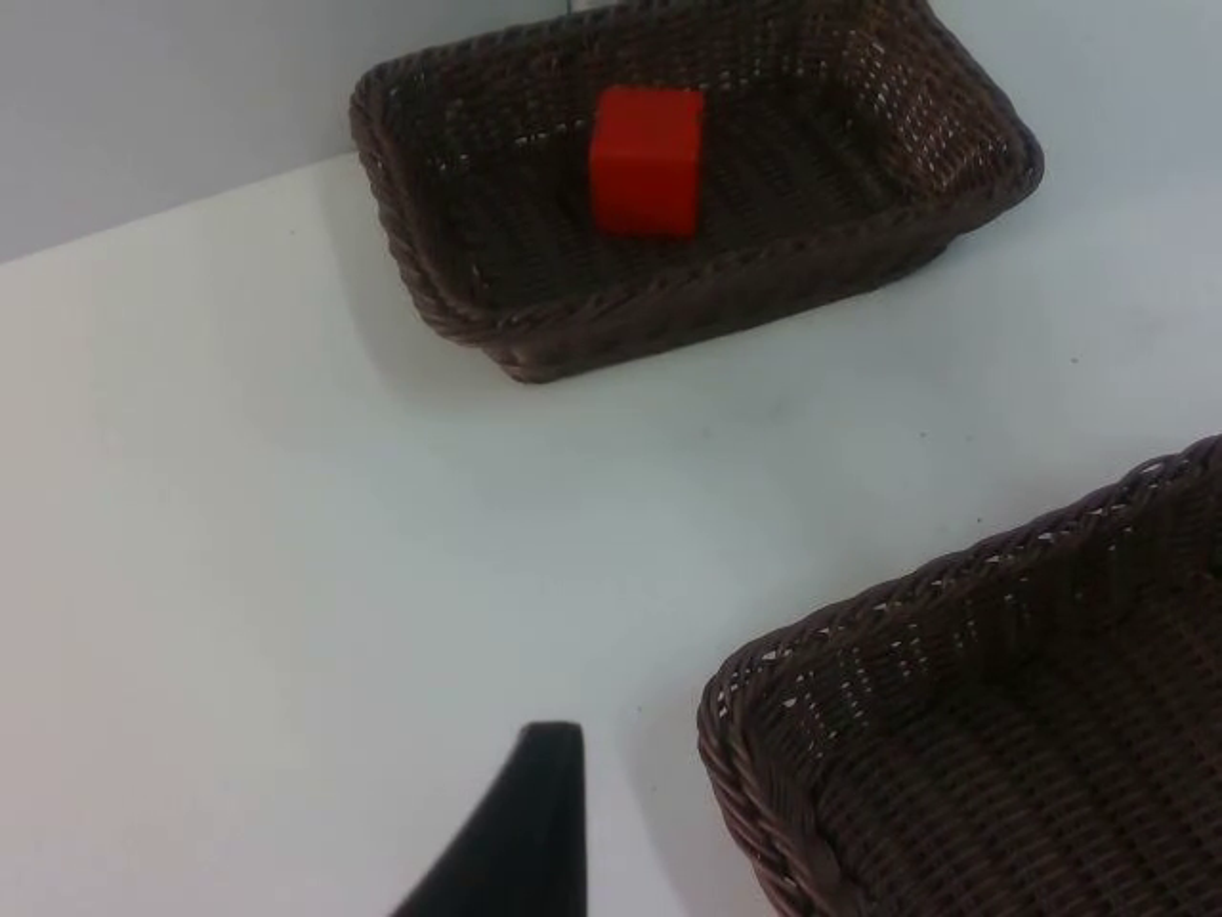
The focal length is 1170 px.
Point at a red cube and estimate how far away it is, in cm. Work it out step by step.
Position in the image: (644, 159)
Endpoints: (641, 236), (647, 89)
Apparent span = sqrt((647 - 641)**2 + (236 - 89)**2) = 147 px
Actual span ~ 6.8 cm
Distance from the camera = focal length * actual span / apparent span = 1170 * 6.8 / 147 = 54.1 cm
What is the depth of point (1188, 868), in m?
0.415
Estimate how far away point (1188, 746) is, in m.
0.440
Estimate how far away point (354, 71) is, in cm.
61.0
